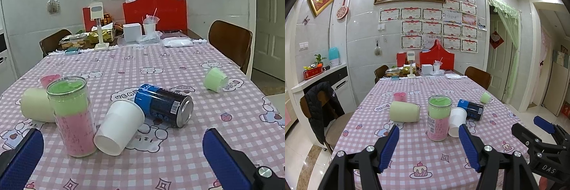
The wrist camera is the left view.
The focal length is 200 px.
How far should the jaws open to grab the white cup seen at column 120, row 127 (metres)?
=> About 0.059 metres.
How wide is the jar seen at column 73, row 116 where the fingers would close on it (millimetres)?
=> About 57 millimetres.
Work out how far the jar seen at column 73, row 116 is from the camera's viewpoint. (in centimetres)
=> About 30.1 centimetres.
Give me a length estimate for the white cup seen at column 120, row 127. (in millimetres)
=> About 106 millimetres.
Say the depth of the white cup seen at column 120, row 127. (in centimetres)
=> About 32.8 centimetres.
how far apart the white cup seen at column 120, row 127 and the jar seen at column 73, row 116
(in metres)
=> About 0.081 metres.
